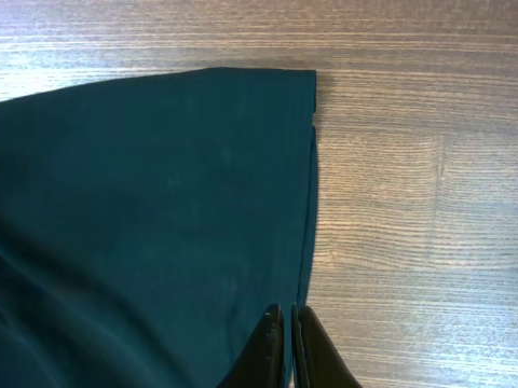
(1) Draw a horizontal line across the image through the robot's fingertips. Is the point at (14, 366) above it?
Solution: No.
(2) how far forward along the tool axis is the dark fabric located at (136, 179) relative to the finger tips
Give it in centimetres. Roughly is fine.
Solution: 17 cm.
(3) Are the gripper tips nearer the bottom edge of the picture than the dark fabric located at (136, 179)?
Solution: Yes.
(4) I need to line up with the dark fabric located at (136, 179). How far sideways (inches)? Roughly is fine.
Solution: Left by 5 in.
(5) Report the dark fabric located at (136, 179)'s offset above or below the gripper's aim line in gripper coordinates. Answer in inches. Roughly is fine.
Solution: Down by 1 in.
